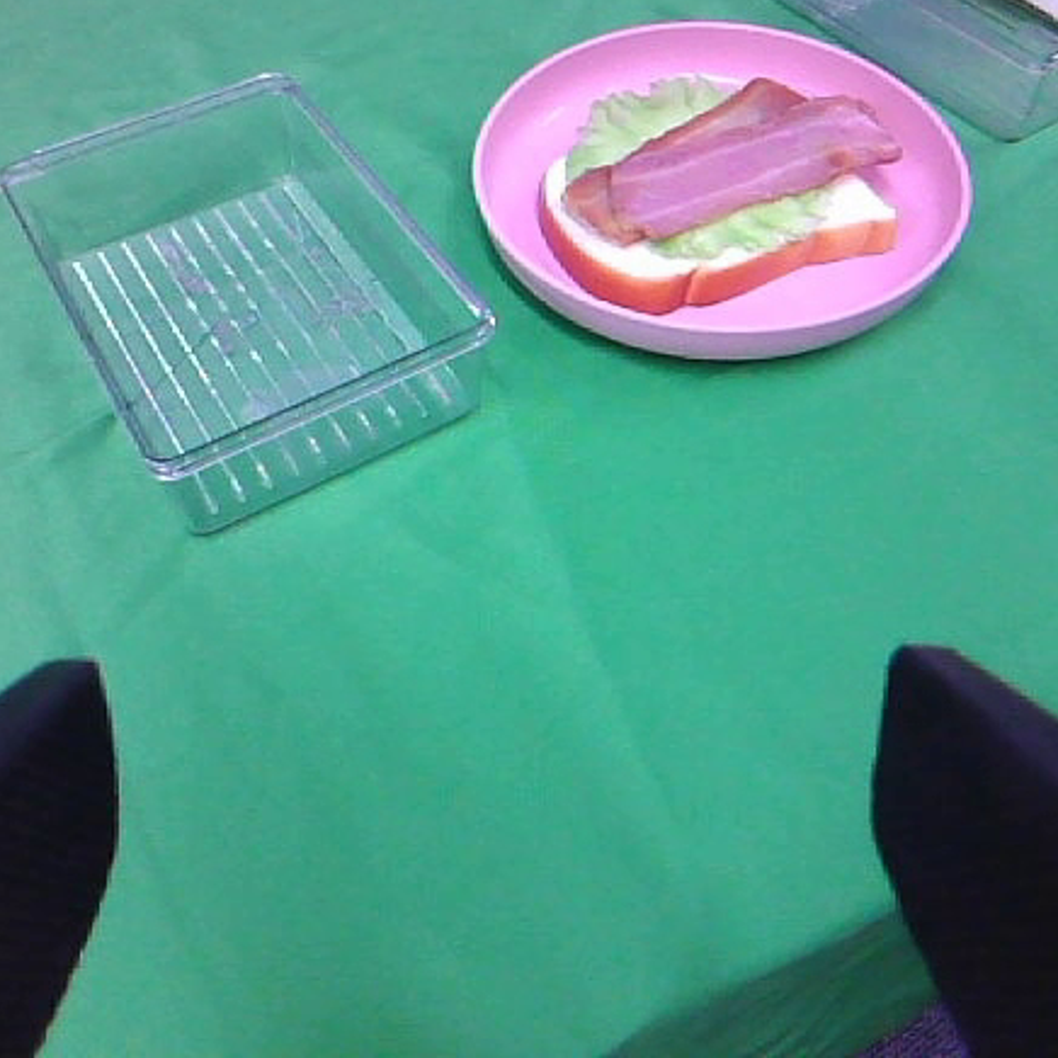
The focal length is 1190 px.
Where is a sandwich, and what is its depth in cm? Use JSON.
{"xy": [697, 190], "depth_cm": 50.4}
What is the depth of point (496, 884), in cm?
35.2
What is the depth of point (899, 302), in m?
0.471
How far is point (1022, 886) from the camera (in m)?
0.093
